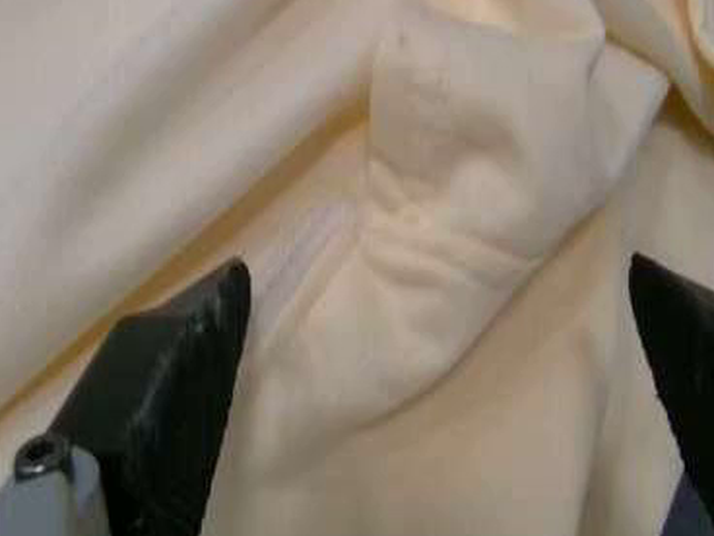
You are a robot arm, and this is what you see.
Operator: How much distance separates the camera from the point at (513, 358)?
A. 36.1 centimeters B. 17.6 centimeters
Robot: B.
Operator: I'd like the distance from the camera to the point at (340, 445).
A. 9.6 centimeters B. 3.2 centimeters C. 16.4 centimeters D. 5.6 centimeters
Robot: C.
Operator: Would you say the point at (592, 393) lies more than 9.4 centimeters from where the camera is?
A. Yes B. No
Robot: A.
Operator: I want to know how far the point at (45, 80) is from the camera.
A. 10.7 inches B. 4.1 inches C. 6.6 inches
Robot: C.
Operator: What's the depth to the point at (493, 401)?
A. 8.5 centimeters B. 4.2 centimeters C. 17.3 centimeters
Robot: C.
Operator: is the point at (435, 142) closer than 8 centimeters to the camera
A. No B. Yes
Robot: A.
